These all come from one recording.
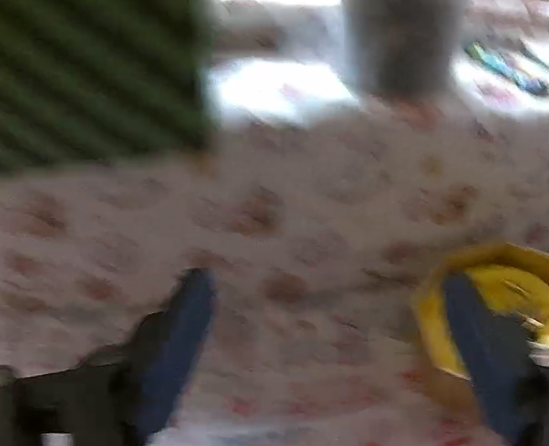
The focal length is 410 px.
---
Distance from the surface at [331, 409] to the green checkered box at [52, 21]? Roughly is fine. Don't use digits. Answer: twenty-four centimetres
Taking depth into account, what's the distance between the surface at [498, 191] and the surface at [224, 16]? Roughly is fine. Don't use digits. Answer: twenty-three centimetres
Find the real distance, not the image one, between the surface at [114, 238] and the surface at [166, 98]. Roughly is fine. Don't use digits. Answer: eleven centimetres
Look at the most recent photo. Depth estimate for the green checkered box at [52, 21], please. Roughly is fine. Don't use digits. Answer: thirteen centimetres
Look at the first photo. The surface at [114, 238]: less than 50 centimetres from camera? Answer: yep
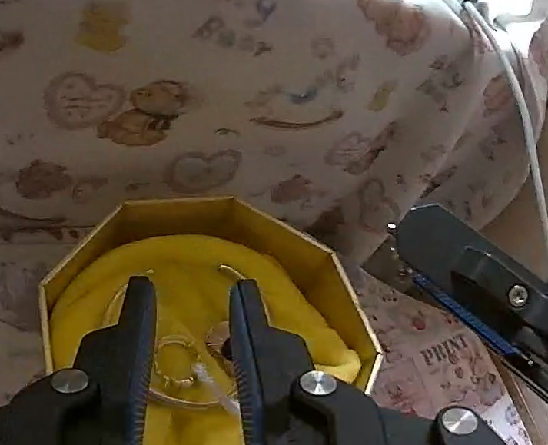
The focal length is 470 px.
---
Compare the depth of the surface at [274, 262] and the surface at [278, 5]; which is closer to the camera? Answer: the surface at [278, 5]
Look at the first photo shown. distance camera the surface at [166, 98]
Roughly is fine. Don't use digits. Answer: sixteen centimetres
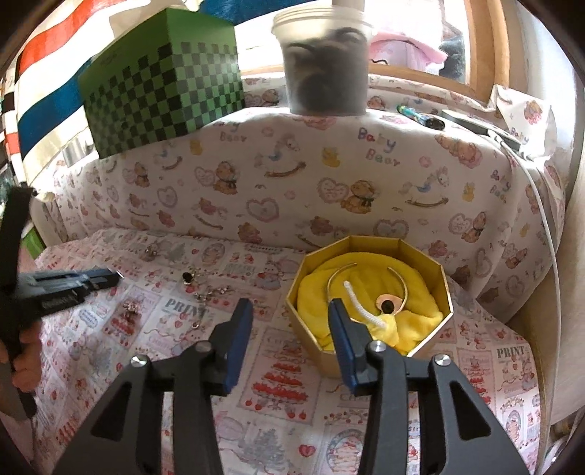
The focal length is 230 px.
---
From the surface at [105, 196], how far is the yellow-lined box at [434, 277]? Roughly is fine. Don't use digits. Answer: forty-six centimetres
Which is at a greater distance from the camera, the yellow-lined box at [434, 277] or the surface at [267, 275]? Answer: the surface at [267, 275]
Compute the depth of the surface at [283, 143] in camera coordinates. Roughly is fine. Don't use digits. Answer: eighteen centimetres
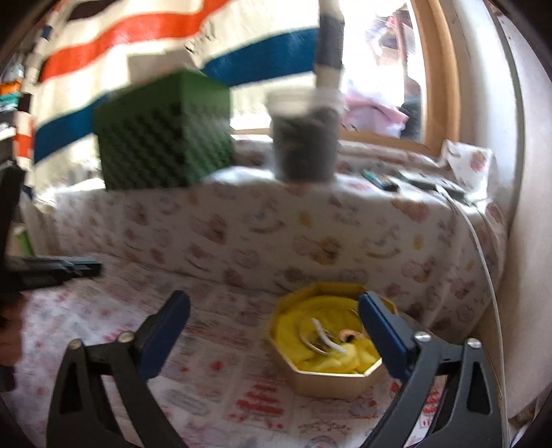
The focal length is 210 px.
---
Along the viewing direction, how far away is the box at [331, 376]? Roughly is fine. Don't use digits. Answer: twelve centimetres
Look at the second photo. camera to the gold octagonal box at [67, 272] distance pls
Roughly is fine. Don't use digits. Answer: sixteen centimetres
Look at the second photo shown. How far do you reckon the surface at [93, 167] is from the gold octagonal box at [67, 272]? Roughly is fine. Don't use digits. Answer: five centimetres
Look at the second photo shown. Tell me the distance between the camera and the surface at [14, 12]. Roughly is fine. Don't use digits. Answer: eleven centimetres
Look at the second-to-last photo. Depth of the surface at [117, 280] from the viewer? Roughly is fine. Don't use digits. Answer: nineteen centimetres
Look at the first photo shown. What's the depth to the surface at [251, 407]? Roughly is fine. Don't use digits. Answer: twenty-three centimetres
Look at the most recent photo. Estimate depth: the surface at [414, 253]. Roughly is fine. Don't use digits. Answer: twenty centimetres
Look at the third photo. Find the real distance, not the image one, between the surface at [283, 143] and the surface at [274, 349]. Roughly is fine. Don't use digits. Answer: seventeen centimetres
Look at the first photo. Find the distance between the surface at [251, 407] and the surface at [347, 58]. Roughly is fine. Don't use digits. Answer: twenty-two centimetres
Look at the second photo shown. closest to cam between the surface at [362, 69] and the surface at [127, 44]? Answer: the surface at [127, 44]
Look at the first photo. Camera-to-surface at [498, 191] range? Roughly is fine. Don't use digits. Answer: twenty-four centimetres
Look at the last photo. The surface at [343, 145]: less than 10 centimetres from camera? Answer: nope
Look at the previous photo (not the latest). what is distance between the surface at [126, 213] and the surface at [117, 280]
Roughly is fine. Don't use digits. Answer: fifteen centimetres
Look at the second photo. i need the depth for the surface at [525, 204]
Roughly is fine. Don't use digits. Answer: thirty centimetres
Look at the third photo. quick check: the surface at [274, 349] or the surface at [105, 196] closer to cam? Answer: the surface at [274, 349]
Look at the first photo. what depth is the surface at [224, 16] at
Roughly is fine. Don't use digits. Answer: twenty-six centimetres
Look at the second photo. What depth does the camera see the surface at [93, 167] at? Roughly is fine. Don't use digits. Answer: eighteen centimetres
